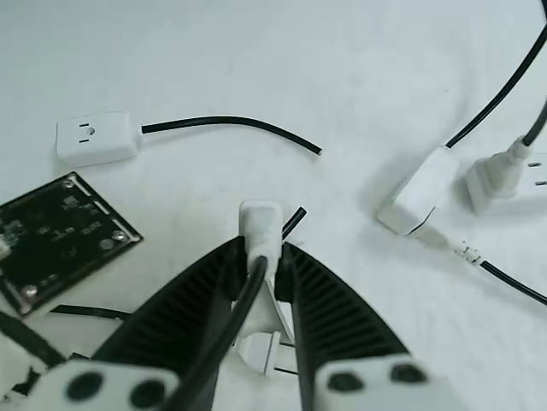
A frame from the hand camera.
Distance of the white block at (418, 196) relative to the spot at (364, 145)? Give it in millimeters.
I'd say 70 millimetres.
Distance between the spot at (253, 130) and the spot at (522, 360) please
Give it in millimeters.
Around 219 millimetres.
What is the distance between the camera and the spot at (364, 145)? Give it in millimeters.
I'd estimate 272 millimetres.
